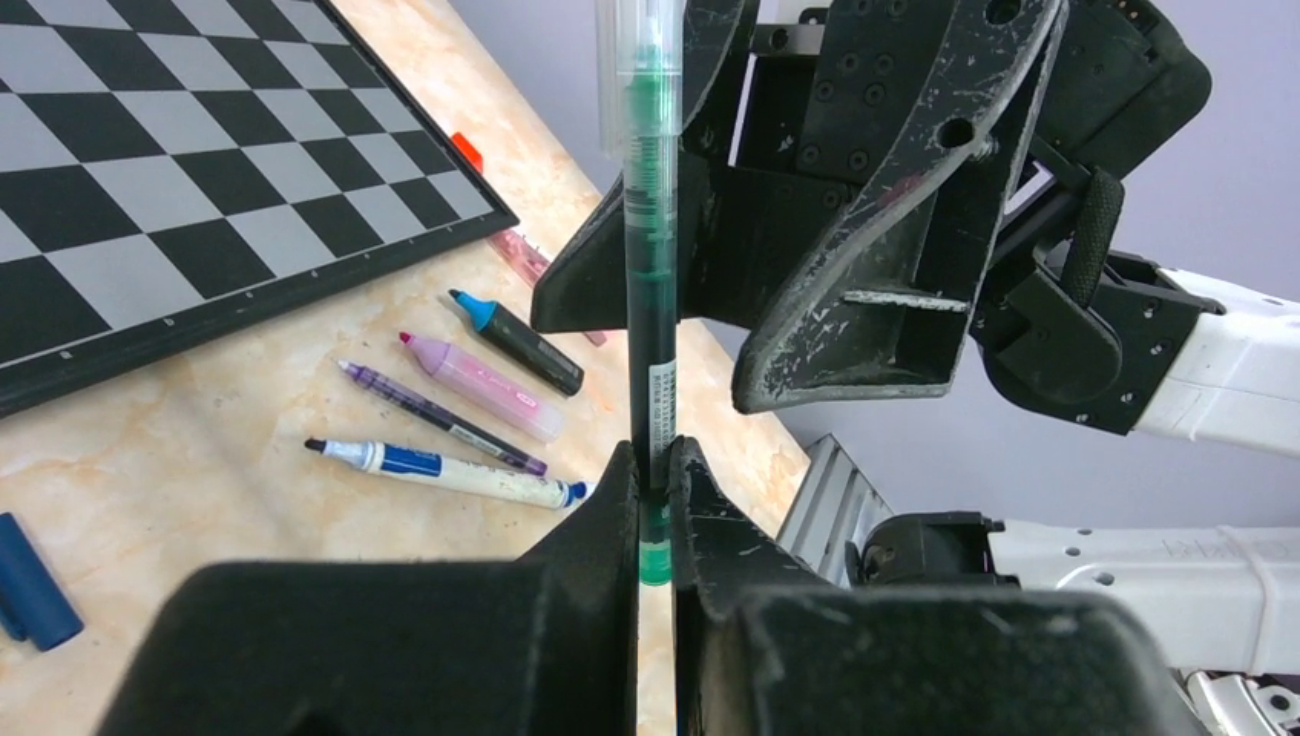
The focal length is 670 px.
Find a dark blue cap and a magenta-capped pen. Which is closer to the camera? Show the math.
Dark blue cap: at (39, 617), depth: about 18.9 cm
Magenta-capped pen: at (448, 364), depth: about 35.2 cm
Compare the depths: 18.9 < 35.2
Closer: dark blue cap
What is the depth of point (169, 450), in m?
0.24
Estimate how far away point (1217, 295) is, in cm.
26.1
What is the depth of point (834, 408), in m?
0.69
